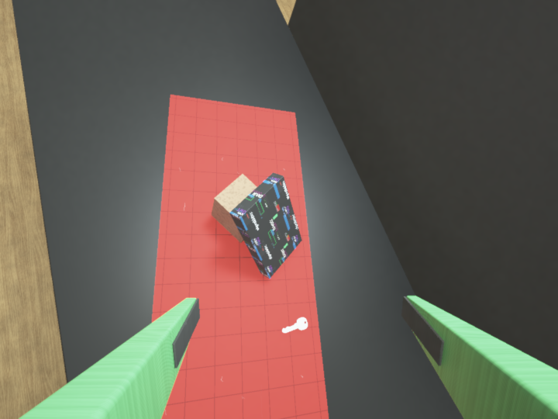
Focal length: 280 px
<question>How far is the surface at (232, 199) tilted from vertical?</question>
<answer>90°</answer>
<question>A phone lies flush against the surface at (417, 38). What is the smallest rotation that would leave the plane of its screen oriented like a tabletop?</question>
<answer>90°</answer>
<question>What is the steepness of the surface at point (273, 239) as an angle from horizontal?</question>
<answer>51°</answer>
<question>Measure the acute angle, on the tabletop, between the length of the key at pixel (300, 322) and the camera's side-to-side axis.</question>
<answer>18°</answer>
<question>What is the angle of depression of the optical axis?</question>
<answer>63°</answer>
